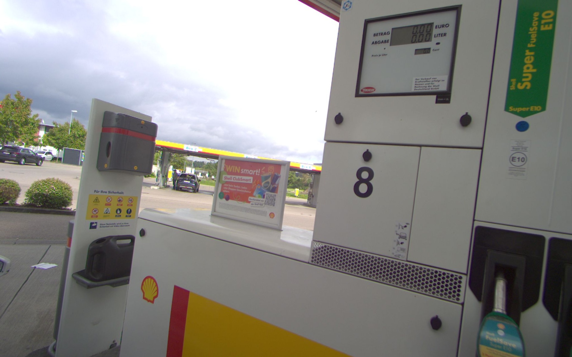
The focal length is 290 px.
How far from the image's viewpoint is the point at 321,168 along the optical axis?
26.1 m

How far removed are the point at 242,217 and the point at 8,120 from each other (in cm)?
3413

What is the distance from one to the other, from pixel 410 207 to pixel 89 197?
2503 cm

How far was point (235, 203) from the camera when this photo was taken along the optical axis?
2063cm

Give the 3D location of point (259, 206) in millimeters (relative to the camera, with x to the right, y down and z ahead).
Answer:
(-2120, 1410, 21955)

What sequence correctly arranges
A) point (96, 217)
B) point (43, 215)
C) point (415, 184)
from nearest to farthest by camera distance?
point (43, 215) < point (96, 217) < point (415, 184)

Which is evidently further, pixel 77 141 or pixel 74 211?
pixel 77 141

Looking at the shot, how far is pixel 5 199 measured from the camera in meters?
7.59

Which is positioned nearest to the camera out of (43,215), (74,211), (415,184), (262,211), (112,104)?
(112,104)

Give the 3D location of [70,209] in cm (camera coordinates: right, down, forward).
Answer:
(-632, 64, 858)

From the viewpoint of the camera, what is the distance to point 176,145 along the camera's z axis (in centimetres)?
2339

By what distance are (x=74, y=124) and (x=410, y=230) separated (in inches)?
2118

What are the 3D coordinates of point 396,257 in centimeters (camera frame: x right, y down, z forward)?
(324, 203, 874)

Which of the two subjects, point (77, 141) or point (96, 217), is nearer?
point (96, 217)

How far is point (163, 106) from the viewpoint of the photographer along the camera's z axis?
2000 millimetres

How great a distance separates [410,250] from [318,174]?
18767 millimetres

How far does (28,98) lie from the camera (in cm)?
3359

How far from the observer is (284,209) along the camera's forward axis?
22398 mm

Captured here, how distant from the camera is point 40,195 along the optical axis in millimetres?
7823

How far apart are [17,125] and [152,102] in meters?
42.1

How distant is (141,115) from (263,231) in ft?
30.2

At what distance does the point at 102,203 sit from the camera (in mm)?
12253

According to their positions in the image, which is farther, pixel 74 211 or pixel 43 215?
pixel 74 211
